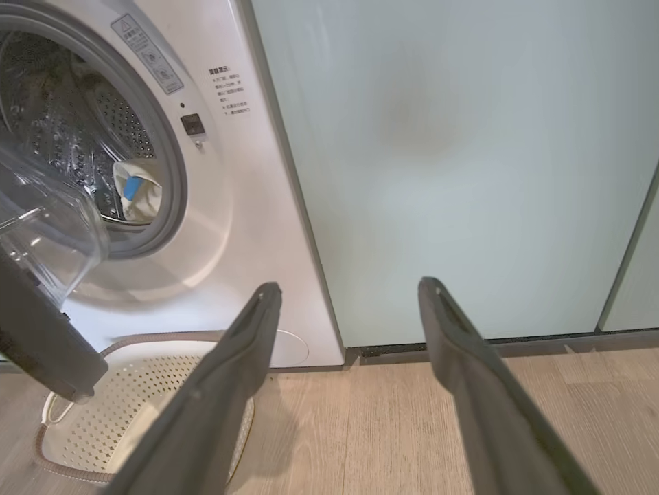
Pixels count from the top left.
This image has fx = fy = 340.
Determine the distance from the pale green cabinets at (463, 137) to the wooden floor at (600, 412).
491 millimetres
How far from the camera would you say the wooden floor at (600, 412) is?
491 millimetres
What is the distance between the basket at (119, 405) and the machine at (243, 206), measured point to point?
486 millimetres
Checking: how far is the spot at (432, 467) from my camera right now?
481 millimetres
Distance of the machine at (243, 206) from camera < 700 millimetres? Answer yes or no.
Yes
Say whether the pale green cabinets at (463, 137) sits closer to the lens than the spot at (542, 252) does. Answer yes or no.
Yes
